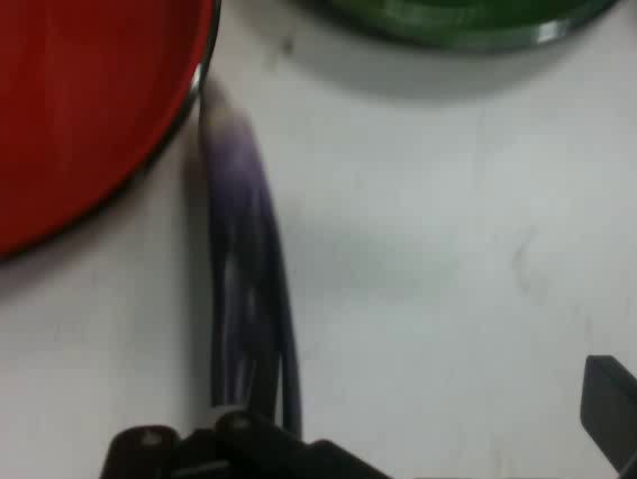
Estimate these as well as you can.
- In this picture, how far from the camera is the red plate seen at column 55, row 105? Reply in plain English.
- The distance from the camera to the red plate seen at column 55, row 105 is 30.1 cm.
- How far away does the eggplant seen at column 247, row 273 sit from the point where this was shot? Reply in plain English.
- The eggplant seen at column 247, row 273 has a depth from the camera of 26.5 cm.
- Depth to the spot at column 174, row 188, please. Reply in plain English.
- From where the picture was taken, the spot at column 174, row 188 is about 30.2 cm away.
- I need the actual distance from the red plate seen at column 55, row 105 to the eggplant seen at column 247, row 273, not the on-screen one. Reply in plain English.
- Going straight from the red plate seen at column 55, row 105 to the eggplant seen at column 247, row 273 covers 11.9 cm.
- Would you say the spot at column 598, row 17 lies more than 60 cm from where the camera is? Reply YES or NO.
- NO
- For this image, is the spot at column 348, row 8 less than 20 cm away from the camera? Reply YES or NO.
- NO
